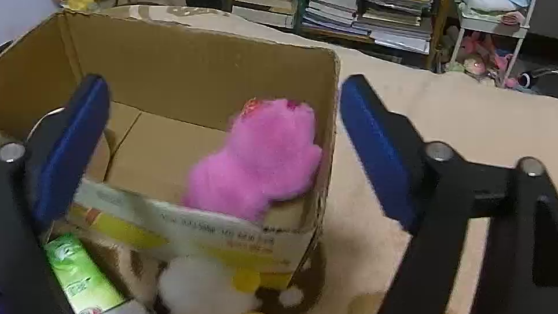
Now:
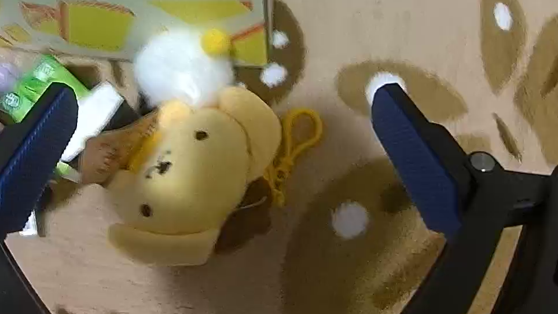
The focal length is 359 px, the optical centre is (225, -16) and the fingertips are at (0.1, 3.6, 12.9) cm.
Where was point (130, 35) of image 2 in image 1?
[160, 248]
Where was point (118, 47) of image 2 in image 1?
[144, 248]
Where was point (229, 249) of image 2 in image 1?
out of view
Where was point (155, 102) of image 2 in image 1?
out of view
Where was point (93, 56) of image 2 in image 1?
[114, 242]
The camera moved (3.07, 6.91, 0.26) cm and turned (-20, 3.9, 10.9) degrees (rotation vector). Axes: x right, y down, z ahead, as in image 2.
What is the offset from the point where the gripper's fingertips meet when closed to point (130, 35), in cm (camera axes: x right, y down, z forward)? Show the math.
In image 1: (160, 248)
Lens distortion: too large to triangulate
Depth by eye ≈ 21.9 cm
Right of the camera ≈ -6.0 cm
Down from the camera ≈ 3.2 cm
From the fingertips = (right, down, depth) − fingertips = (-6.0, 3.2, 21.9) − (0.1, 3.6, 12.9) = (-6.1, -0.4, 9.0) cm
Would closing now pinch that exact spot? no
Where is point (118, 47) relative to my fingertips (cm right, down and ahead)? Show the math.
In image 1: (144, 248)
Lens distortion: too large to triangulate
Depth by eye ≈ 23.2 cm
Right of the camera ≈ -7.2 cm
Down from the camera ≈ 4.2 cm
From the fingertips = (right, down, depth) − fingertips = (-7.2, 4.2, 23.2) − (0.1, 3.6, 12.9) = (-7.3, 0.6, 10.3) cm
Would closing now pinch that exact spot? no
